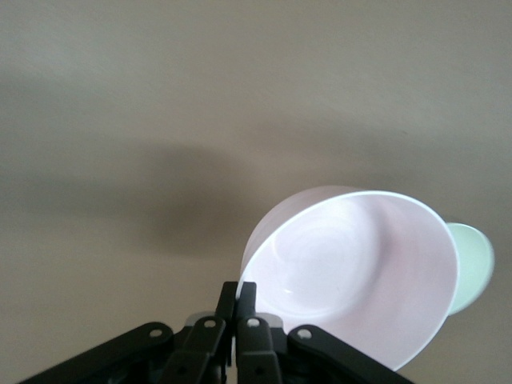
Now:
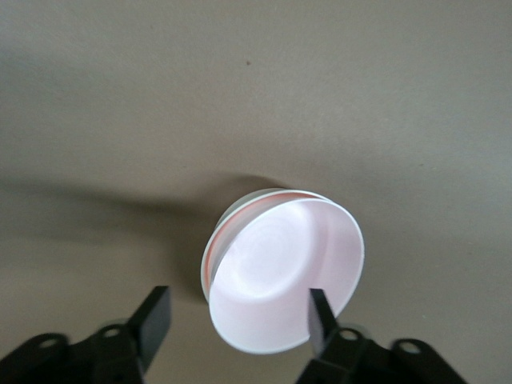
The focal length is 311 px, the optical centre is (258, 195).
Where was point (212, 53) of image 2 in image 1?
[383, 134]
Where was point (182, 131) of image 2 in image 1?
[364, 184]
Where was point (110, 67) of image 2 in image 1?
[325, 152]
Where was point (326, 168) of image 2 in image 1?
[454, 195]
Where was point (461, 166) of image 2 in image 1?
out of view
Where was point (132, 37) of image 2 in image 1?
[337, 133]
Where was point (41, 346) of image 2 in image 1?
on the gripper
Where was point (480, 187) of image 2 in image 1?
out of view
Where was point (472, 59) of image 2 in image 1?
out of view
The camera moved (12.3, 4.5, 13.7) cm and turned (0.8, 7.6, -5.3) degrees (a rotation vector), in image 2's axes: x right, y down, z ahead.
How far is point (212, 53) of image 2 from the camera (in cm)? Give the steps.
Same point in image 1: (383, 134)
Lens distortion: small
With the camera's turn undone = (383, 134) rotated by (-0.8, -7.6, 5.3) degrees = (342, 150)
Disparity in x = 342 − 212 = 130 px
Pixels from centre = 342 − 258 = 84 px
Depth = (focal length × move right − pixels from centre × move ahead) / disparity = (311 × 12.3 − 84 × 13.7) / 130 = (3825.3 − 1150.8) / 130 = 2674.5 / 130 = 20.6 cm
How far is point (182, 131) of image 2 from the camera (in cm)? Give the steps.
Same point in image 1: (364, 184)
Lens distortion: small
With the camera's turn undone = (364, 184) rotated by (-0.8, -7.6, 5.3) degrees = (320, 196)
Disparity in x = 320 − 182 = 138 px
Pixels from centre = 320 − 258 = 62 px
Depth = (focal length × move right − pixels from centre × move ahead) / disparity = (311 × 12.3 − 62 × 13.7) / 138 = (3825.3 − 849.4) / 138 = 2975.9 / 138 = 21.6 cm
